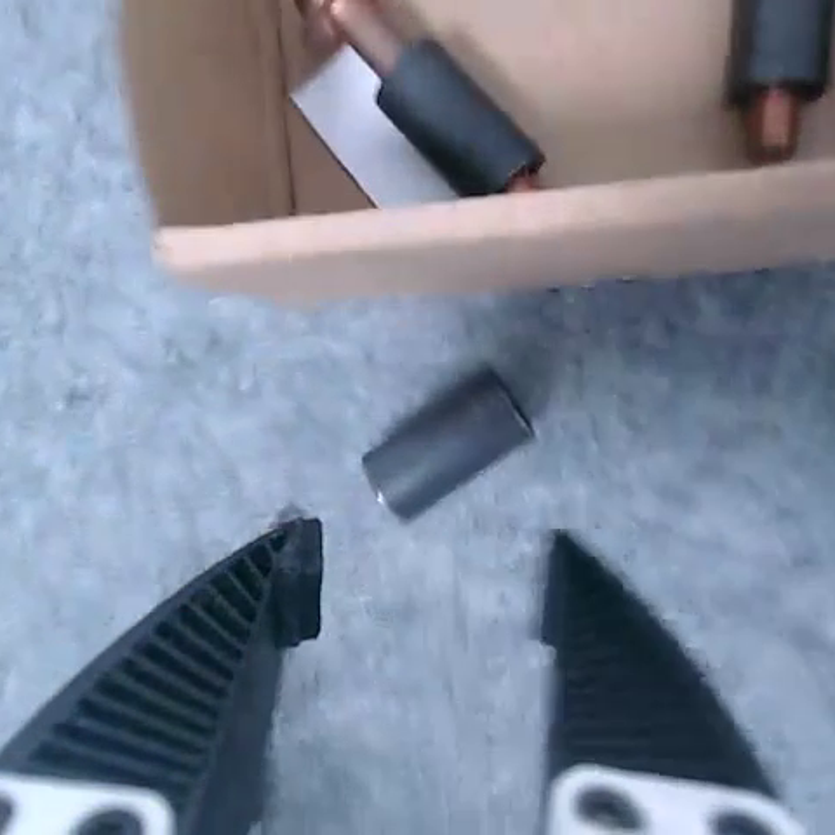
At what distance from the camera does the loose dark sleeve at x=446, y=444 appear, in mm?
161 millimeters
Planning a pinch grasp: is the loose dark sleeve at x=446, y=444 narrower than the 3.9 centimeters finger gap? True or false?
true
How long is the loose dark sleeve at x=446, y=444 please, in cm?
3.5 centimeters
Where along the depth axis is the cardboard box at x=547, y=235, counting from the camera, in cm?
10.9 centimeters
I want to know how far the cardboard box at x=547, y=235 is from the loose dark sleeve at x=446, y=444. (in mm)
61 millimeters
